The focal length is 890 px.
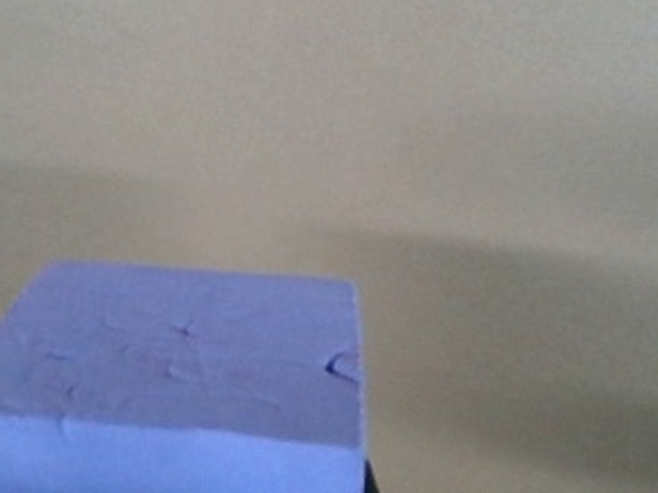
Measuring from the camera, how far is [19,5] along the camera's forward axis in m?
0.282

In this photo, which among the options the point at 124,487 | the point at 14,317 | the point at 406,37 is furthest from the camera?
the point at 406,37

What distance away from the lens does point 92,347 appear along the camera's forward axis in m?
0.136

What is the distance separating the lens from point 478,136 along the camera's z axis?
29.0 centimetres

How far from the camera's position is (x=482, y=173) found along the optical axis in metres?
0.294

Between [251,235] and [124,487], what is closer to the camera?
[124,487]

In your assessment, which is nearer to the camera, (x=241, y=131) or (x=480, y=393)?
(x=241, y=131)

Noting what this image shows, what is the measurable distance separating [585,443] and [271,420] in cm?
22.7

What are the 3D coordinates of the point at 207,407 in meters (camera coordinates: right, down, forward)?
(-0.017, 0.022, 0.122)

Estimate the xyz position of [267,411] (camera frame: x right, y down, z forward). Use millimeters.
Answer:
(-9, 22, 122)

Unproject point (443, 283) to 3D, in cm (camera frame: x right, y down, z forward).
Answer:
(3.7, 1.2, 30.5)

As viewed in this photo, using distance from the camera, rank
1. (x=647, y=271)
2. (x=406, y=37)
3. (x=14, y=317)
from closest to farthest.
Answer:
(x=14, y=317)
(x=406, y=37)
(x=647, y=271)

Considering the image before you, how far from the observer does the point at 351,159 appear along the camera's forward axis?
11.56 inches

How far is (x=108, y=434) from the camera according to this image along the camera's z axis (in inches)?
4.52

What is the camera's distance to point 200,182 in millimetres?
298

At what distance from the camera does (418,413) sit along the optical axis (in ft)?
1.051

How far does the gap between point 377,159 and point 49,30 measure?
11.7 centimetres

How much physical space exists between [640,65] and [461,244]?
7.8 cm

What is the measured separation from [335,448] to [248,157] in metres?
0.189

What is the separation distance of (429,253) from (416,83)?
0.187ft

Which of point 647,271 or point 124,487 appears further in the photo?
point 647,271

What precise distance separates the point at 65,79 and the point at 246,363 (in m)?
0.186

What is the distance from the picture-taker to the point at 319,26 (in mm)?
281
